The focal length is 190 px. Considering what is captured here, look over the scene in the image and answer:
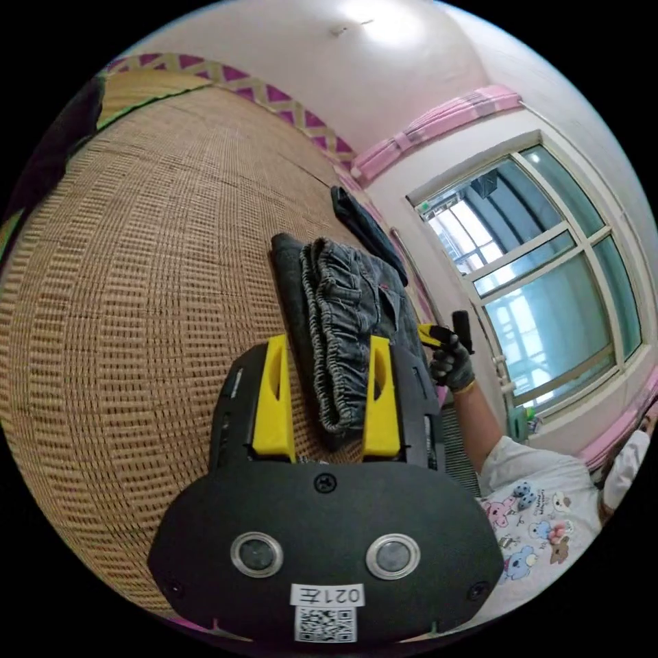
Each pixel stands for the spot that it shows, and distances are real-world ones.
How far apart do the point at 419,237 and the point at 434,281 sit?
0.431 metres

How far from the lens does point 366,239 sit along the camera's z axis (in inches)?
23.43

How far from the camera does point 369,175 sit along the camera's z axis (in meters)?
1.680

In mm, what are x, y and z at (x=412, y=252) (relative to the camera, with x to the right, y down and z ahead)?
(695, -713, 1535)

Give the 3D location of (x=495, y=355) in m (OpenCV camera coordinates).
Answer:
(1.282, 0.175, 1.209)

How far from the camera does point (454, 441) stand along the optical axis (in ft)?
3.925

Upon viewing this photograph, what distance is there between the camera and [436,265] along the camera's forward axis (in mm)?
1423

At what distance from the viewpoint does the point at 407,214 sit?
5.068 ft

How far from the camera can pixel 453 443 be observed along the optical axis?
120.1cm

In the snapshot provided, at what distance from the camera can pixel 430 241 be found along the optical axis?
4.729ft

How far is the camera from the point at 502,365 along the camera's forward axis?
117.9cm

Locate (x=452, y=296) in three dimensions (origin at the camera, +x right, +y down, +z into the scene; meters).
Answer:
(0.949, -0.295, 1.357)

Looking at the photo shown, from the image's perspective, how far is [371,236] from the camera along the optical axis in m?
0.603
